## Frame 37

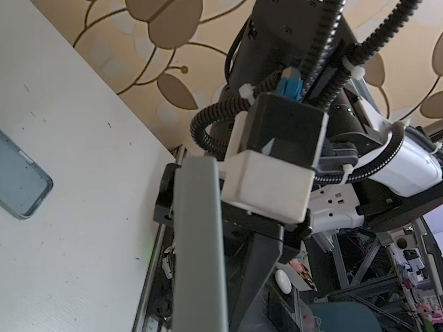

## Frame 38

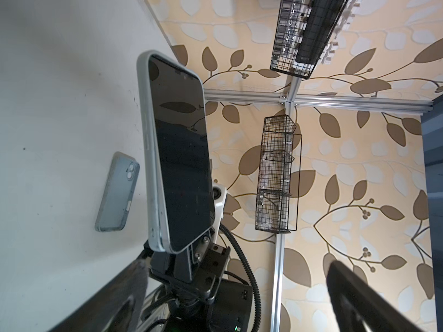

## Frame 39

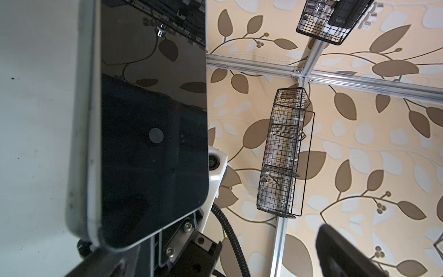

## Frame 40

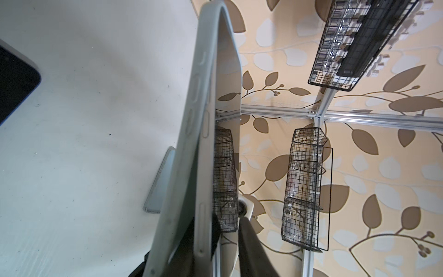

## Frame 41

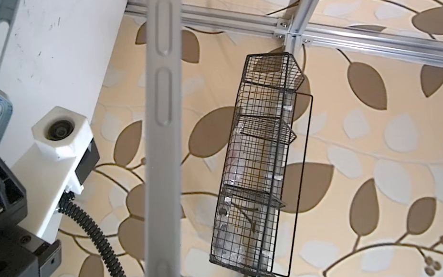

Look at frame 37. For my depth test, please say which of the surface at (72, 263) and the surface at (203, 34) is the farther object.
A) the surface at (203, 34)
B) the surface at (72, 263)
A) the surface at (203, 34)
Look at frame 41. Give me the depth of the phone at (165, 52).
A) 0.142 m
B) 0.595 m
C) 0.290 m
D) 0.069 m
D) 0.069 m
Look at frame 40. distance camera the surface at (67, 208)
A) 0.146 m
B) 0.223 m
B) 0.223 m
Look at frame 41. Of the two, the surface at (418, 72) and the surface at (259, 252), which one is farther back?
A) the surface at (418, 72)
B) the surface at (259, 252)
A) the surface at (418, 72)
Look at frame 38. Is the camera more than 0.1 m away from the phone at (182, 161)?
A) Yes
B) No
A) Yes
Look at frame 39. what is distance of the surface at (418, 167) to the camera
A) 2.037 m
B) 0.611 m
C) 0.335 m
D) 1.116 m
B) 0.611 m
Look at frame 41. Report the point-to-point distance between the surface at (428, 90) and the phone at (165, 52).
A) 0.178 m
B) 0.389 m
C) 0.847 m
C) 0.847 m
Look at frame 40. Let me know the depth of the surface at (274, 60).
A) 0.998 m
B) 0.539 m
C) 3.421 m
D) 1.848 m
B) 0.539 m
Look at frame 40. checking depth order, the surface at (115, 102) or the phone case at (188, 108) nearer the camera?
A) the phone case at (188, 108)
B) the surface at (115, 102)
A) the phone case at (188, 108)
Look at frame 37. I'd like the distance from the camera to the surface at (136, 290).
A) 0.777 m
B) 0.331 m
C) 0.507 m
C) 0.507 m
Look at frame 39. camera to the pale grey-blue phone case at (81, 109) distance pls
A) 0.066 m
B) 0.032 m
A) 0.066 m
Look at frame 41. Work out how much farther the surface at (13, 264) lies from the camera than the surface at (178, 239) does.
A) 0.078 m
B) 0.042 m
A) 0.078 m
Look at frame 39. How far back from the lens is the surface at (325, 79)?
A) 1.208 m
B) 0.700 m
B) 0.700 m
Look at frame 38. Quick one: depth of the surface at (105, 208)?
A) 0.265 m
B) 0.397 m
B) 0.397 m
